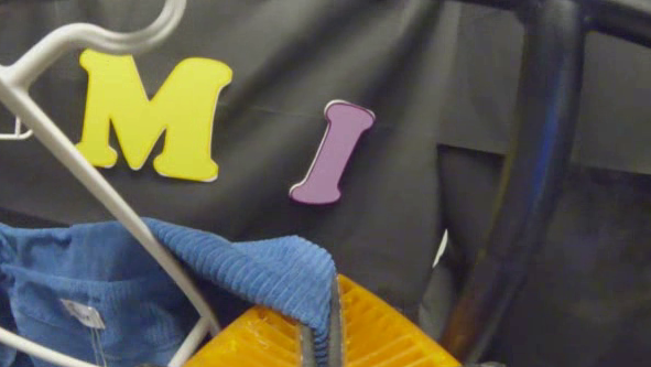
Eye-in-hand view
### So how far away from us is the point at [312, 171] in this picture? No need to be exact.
I'd estimate 810 millimetres.

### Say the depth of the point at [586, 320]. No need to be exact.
433 millimetres.

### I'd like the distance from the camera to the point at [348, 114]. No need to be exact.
It's 797 millimetres away.

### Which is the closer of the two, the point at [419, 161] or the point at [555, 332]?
The point at [555, 332] is closer.

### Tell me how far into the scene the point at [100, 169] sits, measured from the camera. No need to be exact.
Its depth is about 672 millimetres.

